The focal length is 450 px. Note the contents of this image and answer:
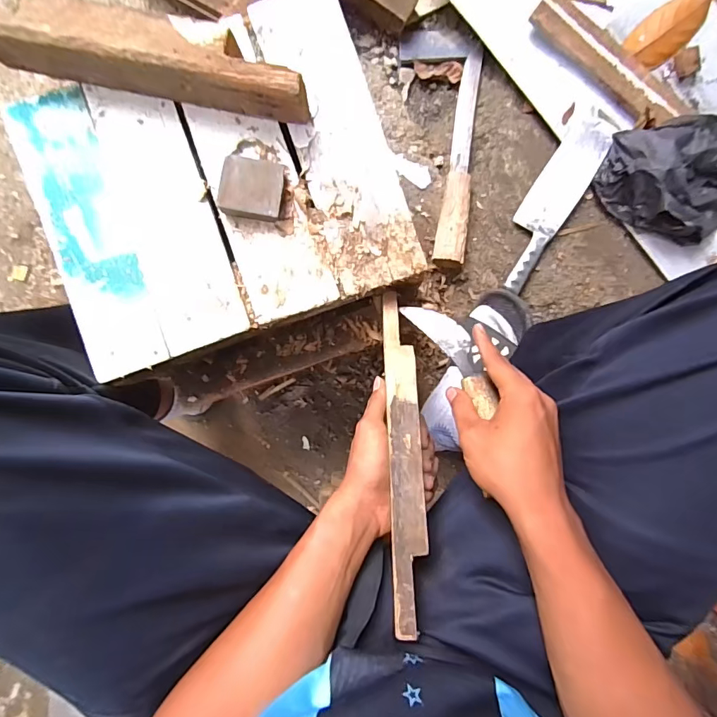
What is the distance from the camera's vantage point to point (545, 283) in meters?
0.77

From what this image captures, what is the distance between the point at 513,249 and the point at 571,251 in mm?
98

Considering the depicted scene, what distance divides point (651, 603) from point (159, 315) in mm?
472

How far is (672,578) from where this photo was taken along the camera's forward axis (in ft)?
1.05

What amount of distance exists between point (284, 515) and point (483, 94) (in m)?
0.74

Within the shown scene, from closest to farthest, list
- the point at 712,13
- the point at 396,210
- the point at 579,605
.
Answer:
the point at 579,605
the point at 396,210
the point at 712,13

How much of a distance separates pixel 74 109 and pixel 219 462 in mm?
373

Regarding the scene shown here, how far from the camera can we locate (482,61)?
756mm

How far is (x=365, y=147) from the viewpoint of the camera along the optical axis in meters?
0.42

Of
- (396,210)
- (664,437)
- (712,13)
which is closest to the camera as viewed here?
(664,437)

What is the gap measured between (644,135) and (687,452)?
0.57 m

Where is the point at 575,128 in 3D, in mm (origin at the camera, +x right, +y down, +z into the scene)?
(352, -372, 724)

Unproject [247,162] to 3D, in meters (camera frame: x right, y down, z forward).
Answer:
(-0.100, -0.175, 0.400)

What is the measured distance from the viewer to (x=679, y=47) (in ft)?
2.31

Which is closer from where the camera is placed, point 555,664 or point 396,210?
point 555,664

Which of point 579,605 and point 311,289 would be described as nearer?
point 579,605

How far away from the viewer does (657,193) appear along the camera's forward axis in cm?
66.8

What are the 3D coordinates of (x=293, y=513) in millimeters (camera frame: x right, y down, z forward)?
(-59, 142, 409)

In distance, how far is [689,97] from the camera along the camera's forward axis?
0.73 metres

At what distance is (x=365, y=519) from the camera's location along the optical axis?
0.39 meters

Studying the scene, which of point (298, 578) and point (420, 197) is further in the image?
point (420, 197)

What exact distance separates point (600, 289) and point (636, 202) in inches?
5.72

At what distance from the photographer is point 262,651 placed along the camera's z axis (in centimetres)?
32.3
